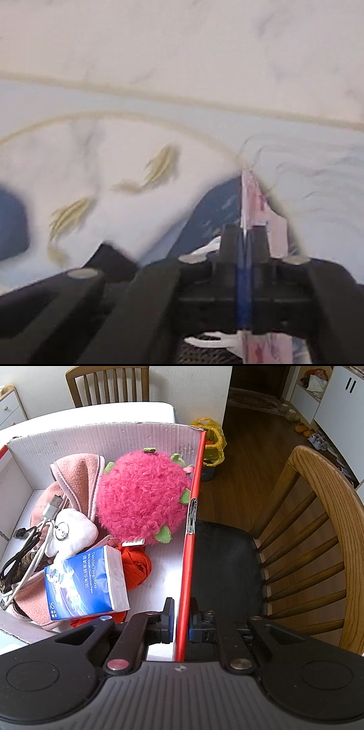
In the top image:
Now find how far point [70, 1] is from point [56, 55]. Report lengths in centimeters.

6.5 centimeters

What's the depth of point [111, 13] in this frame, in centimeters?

41.0 centimeters

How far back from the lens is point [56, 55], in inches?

15.0 inches

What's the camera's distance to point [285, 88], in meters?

0.388 meters

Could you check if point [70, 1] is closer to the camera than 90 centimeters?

yes

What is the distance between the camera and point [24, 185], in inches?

12.8 inches

